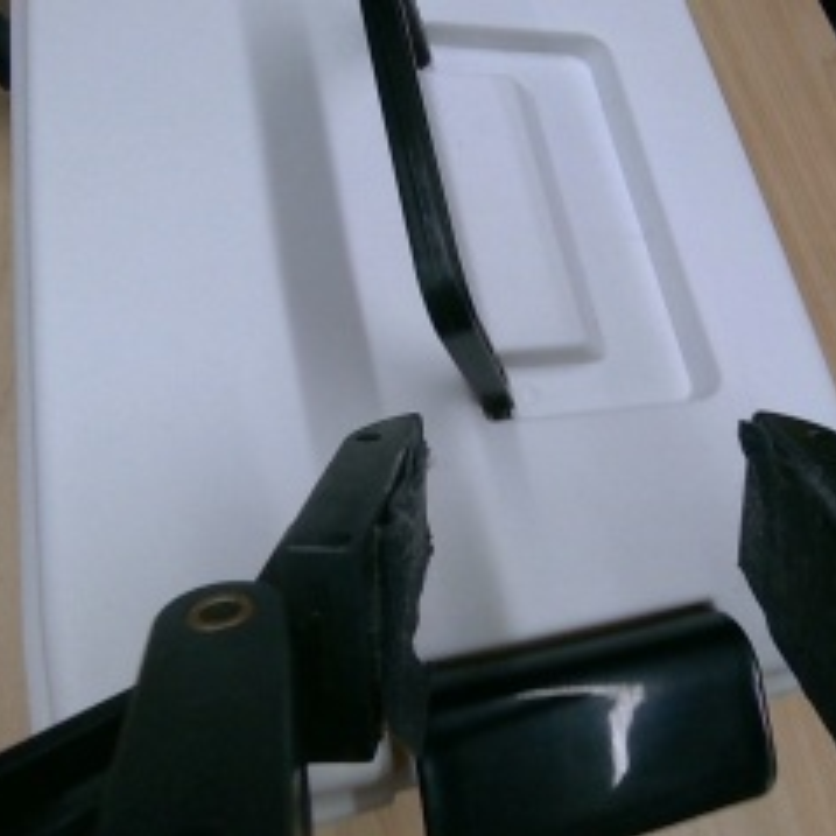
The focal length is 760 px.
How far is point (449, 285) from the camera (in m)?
0.122
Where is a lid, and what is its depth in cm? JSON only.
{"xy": [162, 278], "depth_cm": 14.7}
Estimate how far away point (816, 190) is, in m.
0.423
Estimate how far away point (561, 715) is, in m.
0.131
